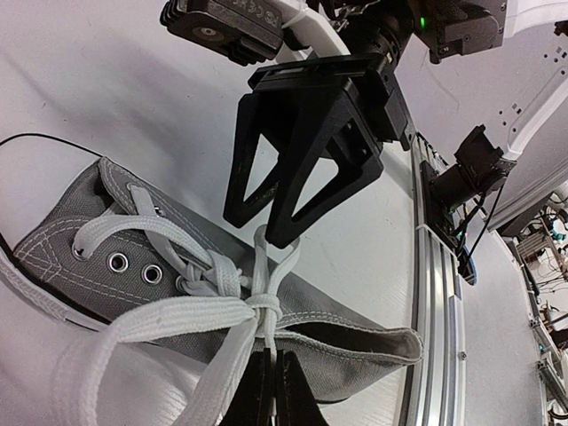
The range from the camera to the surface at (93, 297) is 103 mm.
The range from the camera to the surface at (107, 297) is 105 mm.
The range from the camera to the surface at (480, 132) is 376 mm.
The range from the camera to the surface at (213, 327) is 95 mm.
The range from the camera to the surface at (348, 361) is 139 mm.
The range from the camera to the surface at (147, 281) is 120 mm.
